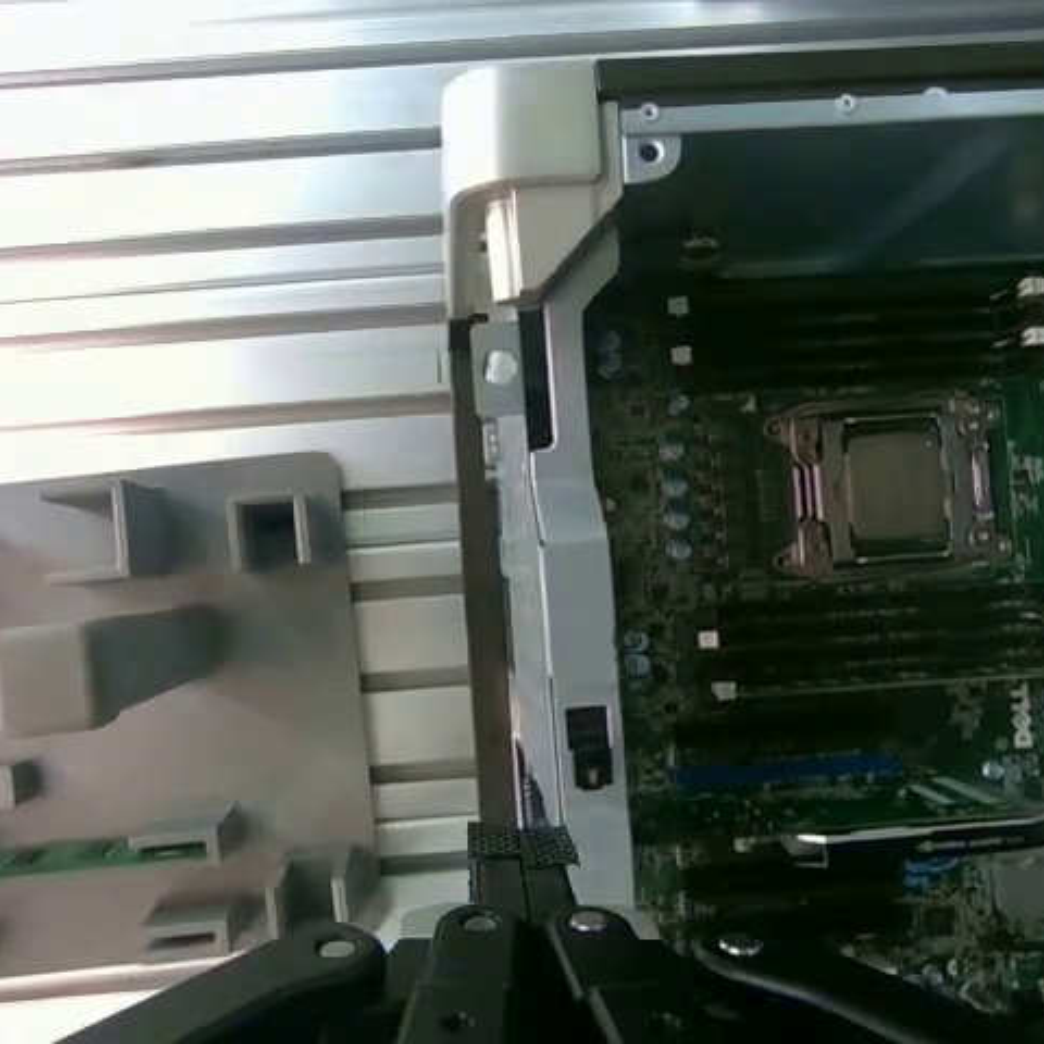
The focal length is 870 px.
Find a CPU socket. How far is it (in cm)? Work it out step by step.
Location: (890, 473)
Edges: (794, 492), (990, 479)
Apparent span = sqrt((990 - 794)^2 + (492 - 479)^2) = 196 px
Actual span: about 8.3 cm
Distance from the camera = focal length * actual span / apparent span = 870 * 8.3 / 196 = 36.8 cm
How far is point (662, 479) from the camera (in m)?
0.357
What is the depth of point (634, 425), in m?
0.359
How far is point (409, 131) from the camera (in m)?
0.382
